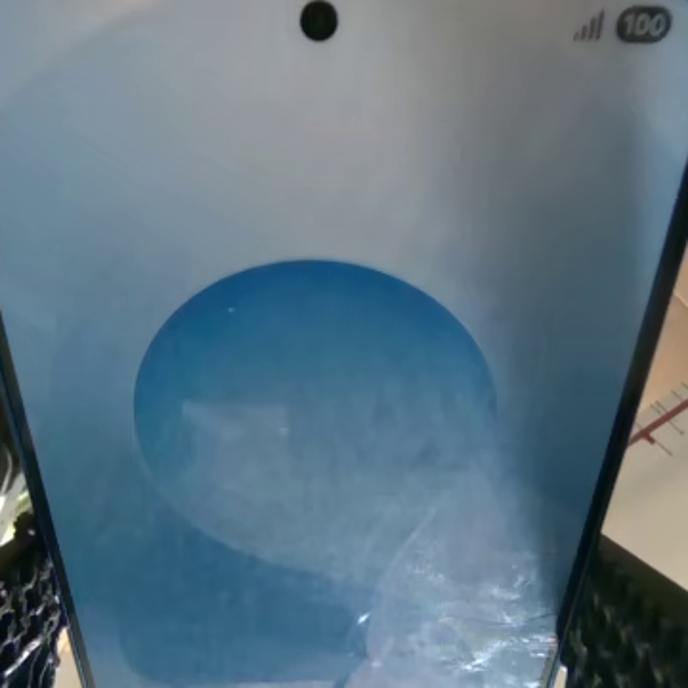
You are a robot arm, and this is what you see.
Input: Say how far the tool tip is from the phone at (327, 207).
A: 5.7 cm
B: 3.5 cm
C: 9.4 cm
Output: A
